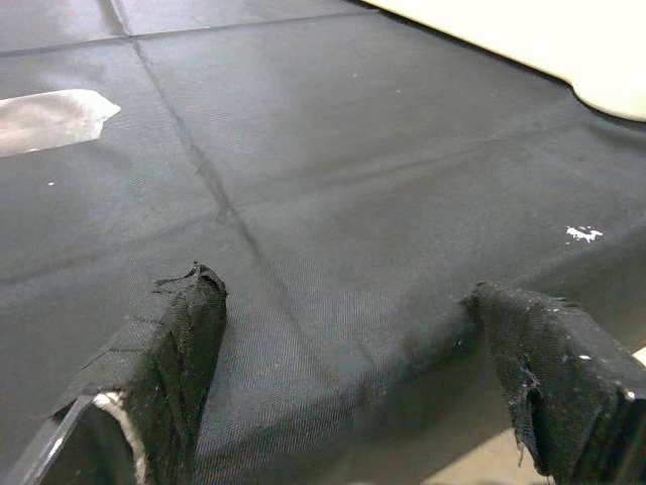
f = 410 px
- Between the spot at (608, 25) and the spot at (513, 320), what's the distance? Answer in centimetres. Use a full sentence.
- The straight-line distance between the spot at (608, 25) and the spot at (513, 320) is 20.1 centimetres.
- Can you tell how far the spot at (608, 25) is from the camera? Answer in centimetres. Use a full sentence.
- The spot at (608, 25) appears at a camera distance of 20.4 centimetres.
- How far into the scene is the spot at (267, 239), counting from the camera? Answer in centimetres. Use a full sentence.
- Along the camera's viewing axis, the spot at (267, 239) is 14.2 centimetres out.
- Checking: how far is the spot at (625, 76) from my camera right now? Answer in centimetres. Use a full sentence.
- Looking through the camera, the spot at (625, 76) is about 20.6 centimetres away.
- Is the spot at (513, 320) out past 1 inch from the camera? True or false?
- True.
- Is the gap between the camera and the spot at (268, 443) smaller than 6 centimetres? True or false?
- False.
